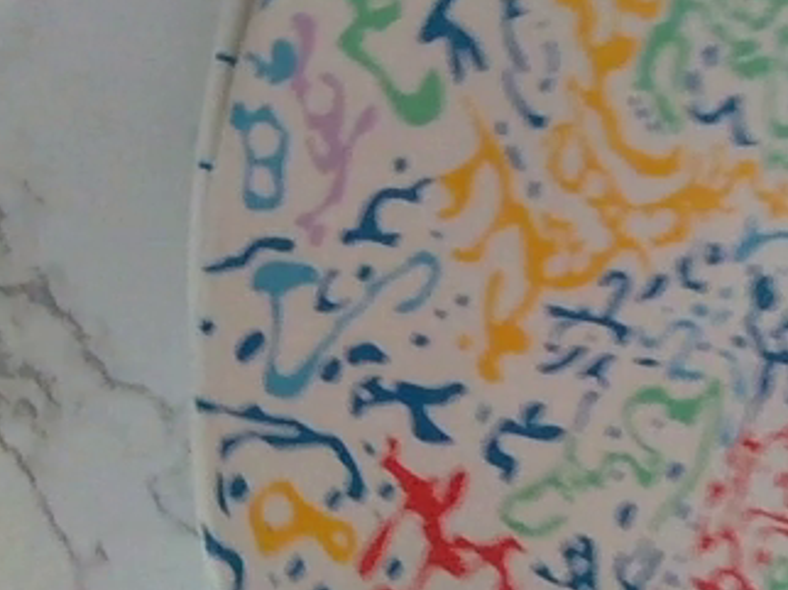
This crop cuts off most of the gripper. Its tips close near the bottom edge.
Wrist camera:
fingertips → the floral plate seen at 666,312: 3.0 in
